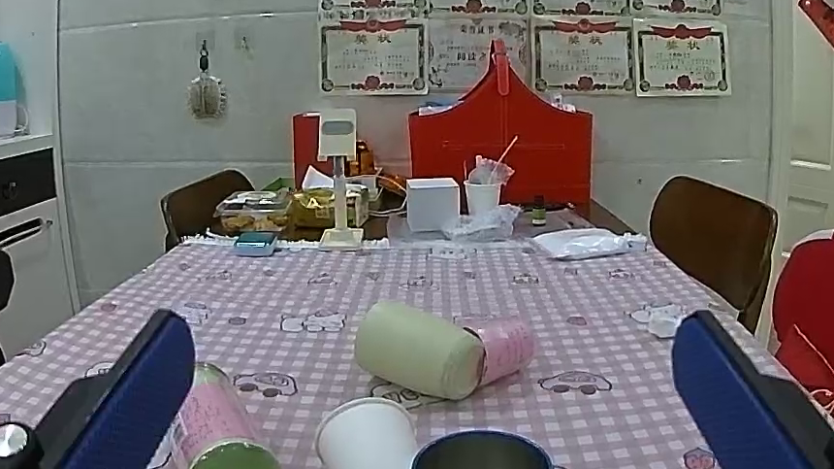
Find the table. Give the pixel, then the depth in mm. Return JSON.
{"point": [628, 365], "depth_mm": 559}
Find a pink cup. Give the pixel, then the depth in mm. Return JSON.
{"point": [219, 440], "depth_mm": 330}
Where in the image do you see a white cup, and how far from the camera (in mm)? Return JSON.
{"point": [371, 468], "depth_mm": 330}
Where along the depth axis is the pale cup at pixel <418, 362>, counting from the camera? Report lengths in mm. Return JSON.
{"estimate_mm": 497}
